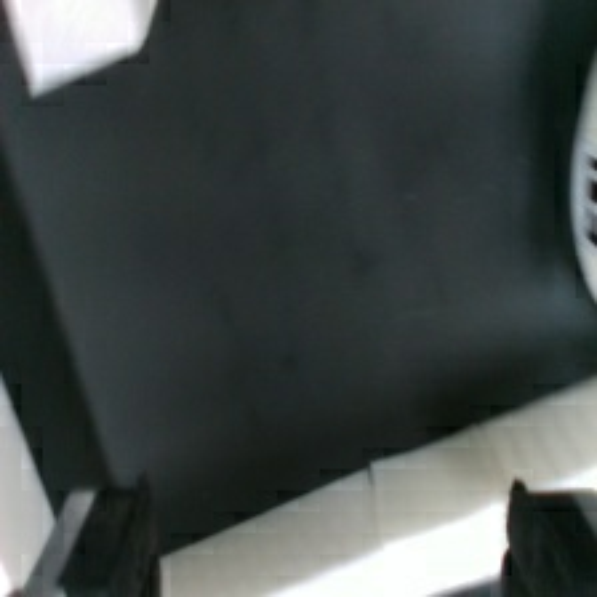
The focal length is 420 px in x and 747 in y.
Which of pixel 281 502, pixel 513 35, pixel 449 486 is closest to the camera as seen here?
pixel 513 35

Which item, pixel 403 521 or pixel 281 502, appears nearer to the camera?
pixel 403 521

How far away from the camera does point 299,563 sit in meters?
0.188

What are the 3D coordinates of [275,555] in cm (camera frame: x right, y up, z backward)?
(-1.2, -6.8, -19.5)

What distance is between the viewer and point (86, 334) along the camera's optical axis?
0.617ft

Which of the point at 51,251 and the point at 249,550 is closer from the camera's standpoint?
the point at 51,251

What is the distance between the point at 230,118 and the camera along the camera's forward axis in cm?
16.9

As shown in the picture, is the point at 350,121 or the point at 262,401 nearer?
the point at 350,121

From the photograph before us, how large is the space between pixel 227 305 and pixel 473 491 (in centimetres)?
11.6

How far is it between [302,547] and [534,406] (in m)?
0.116

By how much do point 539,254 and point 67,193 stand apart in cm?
20.1

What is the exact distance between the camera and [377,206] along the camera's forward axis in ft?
0.587

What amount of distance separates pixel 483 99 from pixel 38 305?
7.64 inches

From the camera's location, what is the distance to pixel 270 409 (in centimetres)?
19.9

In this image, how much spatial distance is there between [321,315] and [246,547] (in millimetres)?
74

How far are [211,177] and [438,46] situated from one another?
0.312ft

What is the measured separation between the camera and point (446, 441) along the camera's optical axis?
0.203 metres

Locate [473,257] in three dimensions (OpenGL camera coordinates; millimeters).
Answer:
(75, 9, -186)

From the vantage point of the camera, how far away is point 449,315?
191mm

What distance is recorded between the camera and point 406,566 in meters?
0.182

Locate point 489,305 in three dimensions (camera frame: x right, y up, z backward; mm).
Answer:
(84, -3, -191)

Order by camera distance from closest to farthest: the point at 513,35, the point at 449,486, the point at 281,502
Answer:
the point at 513,35, the point at 449,486, the point at 281,502

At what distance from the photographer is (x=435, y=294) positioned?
18.9cm
